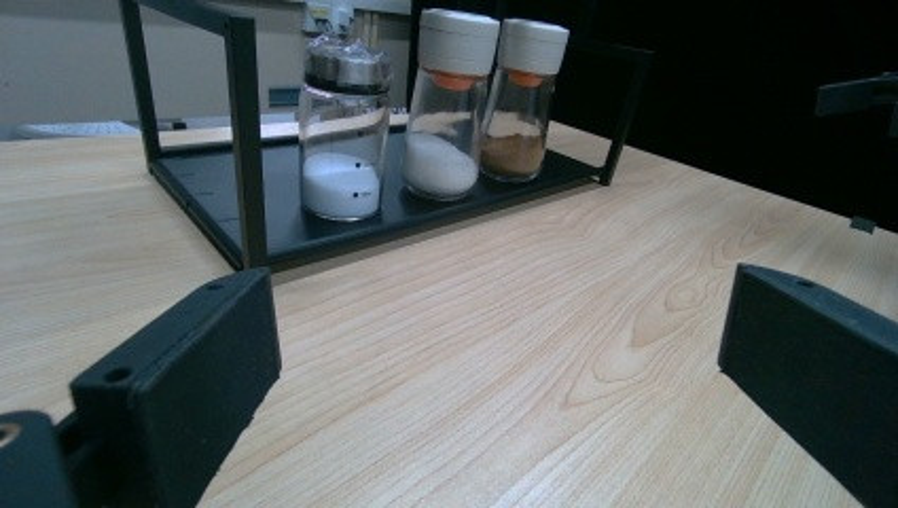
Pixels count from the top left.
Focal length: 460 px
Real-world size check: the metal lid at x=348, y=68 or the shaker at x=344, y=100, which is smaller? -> The metal lid.
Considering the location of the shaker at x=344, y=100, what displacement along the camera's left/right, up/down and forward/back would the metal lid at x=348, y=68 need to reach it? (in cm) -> Left 0.5 centimeters / down 1.7 centimeters / forward 1.0 centimeters.
